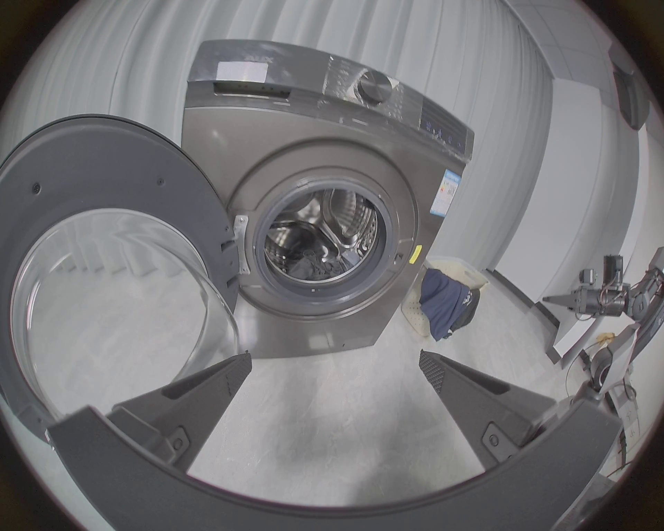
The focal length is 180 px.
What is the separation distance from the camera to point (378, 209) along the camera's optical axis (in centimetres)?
36.4

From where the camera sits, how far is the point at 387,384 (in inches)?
23.49

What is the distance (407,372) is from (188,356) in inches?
30.27

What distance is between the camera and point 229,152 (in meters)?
0.232

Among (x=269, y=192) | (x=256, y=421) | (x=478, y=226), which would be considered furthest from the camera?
(x=478, y=226)

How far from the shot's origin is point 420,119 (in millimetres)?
257

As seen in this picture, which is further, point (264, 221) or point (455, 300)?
point (455, 300)

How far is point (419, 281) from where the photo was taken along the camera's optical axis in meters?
0.826

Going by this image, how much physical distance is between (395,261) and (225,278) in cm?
40.3

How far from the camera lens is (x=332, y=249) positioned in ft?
2.490

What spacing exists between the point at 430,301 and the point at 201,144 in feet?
2.773

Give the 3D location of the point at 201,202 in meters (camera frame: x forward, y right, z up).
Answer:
(0.192, -0.167, 0.081)

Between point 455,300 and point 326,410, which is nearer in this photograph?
point 326,410

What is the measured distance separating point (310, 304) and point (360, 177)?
332 mm

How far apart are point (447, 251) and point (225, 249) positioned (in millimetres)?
1587

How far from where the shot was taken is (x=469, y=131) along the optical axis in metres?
0.292

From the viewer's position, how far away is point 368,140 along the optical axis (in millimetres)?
272

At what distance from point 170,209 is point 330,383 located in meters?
0.667

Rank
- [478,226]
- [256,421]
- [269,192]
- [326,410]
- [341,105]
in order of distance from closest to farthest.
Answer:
[341,105]
[269,192]
[256,421]
[326,410]
[478,226]

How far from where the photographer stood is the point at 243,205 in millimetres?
296

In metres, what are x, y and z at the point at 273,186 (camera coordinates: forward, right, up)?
(0.293, -0.103, 0.139)

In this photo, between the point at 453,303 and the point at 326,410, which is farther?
the point at 453,303

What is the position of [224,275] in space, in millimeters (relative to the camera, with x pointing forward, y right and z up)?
(282, -185, -18)
